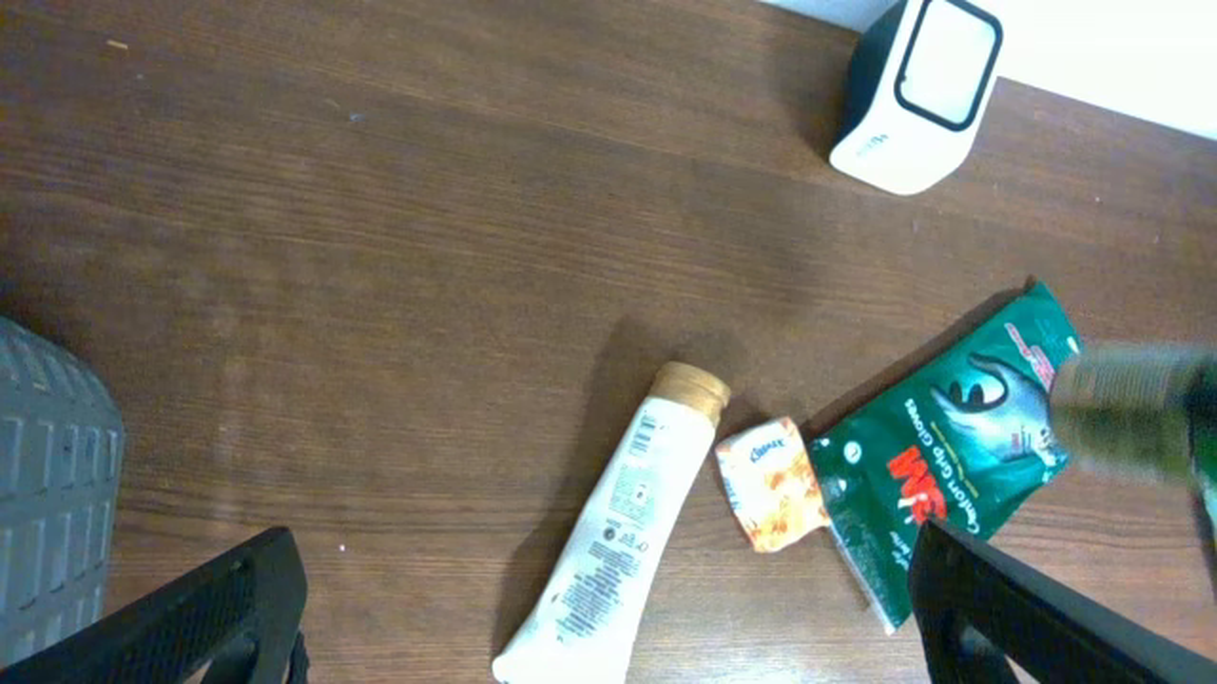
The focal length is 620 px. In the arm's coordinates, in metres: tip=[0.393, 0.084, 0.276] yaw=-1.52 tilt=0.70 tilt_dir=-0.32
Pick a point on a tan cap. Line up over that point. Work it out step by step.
Tan cap: at (687, 386)
Where the gripper would land: (463, 487)
Error right in the image ≈ 0.125 m
Error up in the image ≈ 0.060 m
Image right, in the arm's axes = (cos(yaw), sin(yaw)) = (cos(-1.52), sin(-1.52)) = (0.051, -0.999)
Image up, in the arm's axes = (-sin(yaw), cos(yaw)) = (0.999, 0.051)
Move = error right · image right + error up · image up = 0.125 · (0.051, -0.999) + 0.060 · (0.999, 0.051) = (0.066, -0.122) m
Goal = tip + move = (0.393, 0.084) + (0.066, -0.122) = (0.459, -0.038) m
Length of the move = √(0.066² + (-0.122)²) = 0.139 m
Already lined up (within 0.02 m)? 0.139 ≥ 0.02, so no
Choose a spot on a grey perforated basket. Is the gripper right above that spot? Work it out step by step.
Grey perforated basket: at (61, 426)
Where the gripper would land: (463, 487)
Error right in the image ≈ -0.153 m
Error up in the image ≈ 0.026 m
Image right, in the arm's axes = (cos(yaw), sin(yaw)) = (cos(-1.52), sin(-1.52)) = (0.051, -0.999)
Image up, in the arm's axes = (-sin(yaw), cos(yaw)) = (0.999, 0.051)
Move = error right · image right + error up · image up = -0.153 · (0.051, -0.999) + 0.026 · (0.999, 0.051) = (0.018, 0.154) m
Goal = tip + move = (0.393, 0.084) + (0.018, 0.154) = (0.411, 0.238) m
Length of the move = √(0.018² + 0.154²) = 0.155 m
Lined up (within 0.02 m)? 0.155 ≥ 0.02, so no
